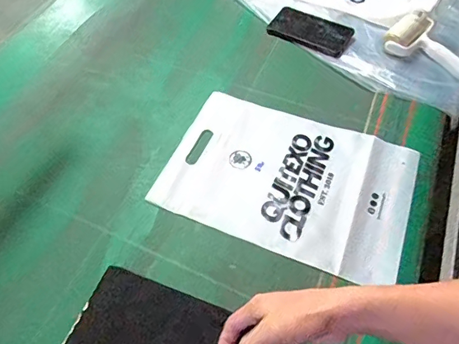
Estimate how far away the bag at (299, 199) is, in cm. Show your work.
Edge pixels: (174, 151), (406, 231)
Actual size across the view ≈ 37.7 cm
Size in pixels = √((406 − 174)² + (231 − 151)²) = 245 px
Focal length ≈ 440 px
Distance = focal length × actual size ÷ size in pixels = 440 × 37.7 ÷ 245 = 67.7 cm
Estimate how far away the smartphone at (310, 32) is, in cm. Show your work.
Edge pixels: (273, 18), (348, 46)
Actual size across the view ≈ 16.0 cm
Size in pixels = √((348 − 273)² + (46 − 18)²) = 80 px
Distance = focal length × actual size ÷ size in pixels = 440 × 16.0 ÷ 80 = 88.0 cm
